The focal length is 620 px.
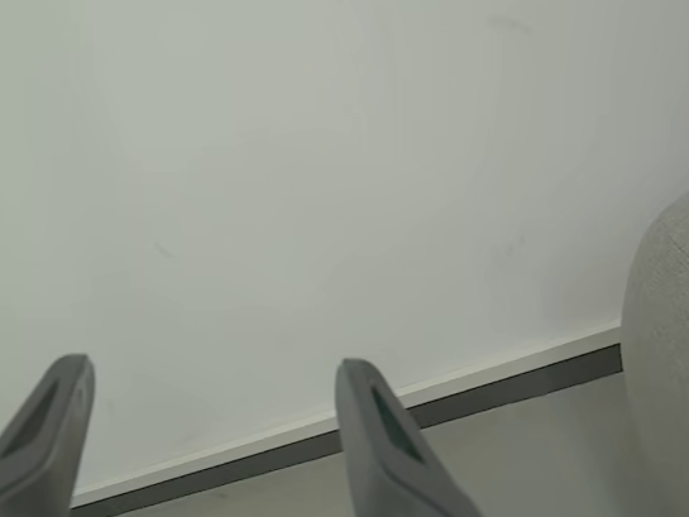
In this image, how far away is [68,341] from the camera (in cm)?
77.4

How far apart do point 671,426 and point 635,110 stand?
0.359 m

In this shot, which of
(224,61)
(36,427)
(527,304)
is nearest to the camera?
(36,427)

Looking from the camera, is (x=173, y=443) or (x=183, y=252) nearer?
(x=183, y=252)

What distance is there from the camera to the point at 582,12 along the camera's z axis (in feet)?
2.086

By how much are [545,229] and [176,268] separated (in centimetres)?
41.8

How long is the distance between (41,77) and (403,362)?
1.764ft

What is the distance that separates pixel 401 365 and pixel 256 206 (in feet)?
0.905

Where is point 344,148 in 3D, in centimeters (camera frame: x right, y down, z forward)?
(-0.4, -11.5, 68.2)

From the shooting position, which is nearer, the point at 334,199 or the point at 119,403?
the point at 334,199

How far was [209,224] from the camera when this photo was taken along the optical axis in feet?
2.342

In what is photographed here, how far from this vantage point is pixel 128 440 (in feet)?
2.800

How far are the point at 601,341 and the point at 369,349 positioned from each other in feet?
0.868

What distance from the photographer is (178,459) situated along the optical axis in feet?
2.843

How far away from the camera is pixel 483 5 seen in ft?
2.063

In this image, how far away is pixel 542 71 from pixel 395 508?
25.14 inches

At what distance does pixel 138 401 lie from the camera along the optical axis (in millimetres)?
822

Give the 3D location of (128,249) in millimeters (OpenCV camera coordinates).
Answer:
(-262, -14, 723)

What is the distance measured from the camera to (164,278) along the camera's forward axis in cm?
74.0

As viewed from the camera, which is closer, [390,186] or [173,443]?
[390,186]

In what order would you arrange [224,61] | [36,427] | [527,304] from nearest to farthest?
[36,427], [224,61], [527,304]

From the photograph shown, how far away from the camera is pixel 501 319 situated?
0.777m

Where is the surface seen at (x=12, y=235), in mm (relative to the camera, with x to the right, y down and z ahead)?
(-409, -33, 710)
